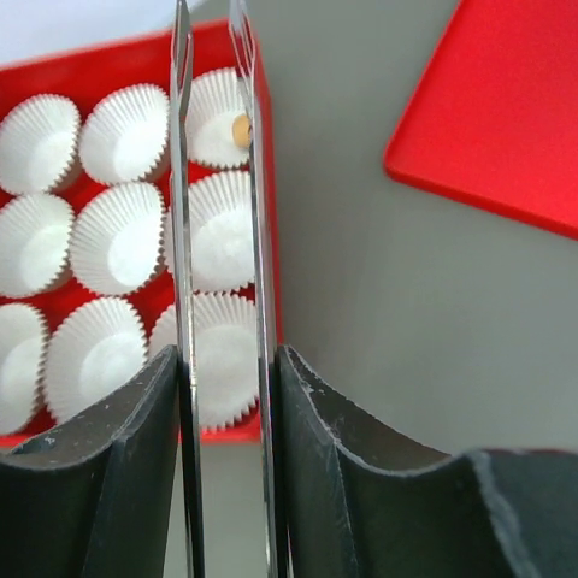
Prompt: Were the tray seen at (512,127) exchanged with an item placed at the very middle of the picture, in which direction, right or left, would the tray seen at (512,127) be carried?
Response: left

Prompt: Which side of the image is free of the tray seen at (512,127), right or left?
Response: left

